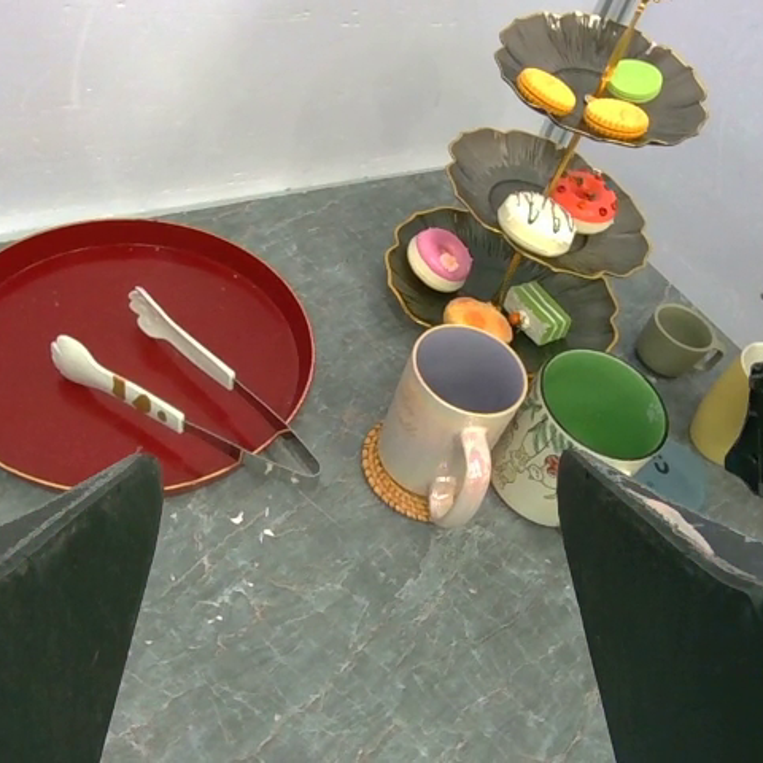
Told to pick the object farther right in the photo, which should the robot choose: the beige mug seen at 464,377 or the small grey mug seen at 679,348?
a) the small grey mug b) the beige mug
a
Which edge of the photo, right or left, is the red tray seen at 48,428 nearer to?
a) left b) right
a
